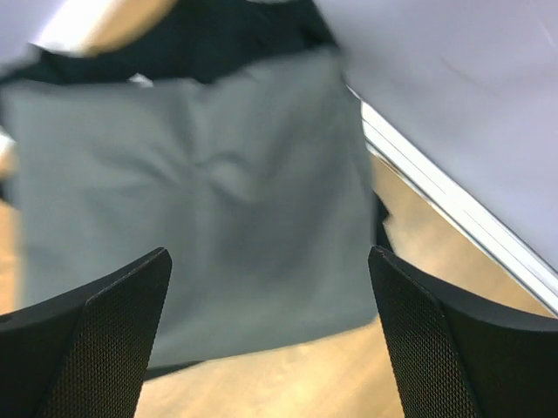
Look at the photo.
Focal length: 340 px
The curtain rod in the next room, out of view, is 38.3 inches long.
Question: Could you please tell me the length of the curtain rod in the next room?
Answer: 38.3 inches

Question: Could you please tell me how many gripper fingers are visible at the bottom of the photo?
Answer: Two

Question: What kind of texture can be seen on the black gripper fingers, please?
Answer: Fine ridges or lines

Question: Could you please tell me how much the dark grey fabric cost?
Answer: Sorry, I can't tell from the photo.

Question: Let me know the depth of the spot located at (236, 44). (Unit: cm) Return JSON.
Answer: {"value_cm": 23.8}

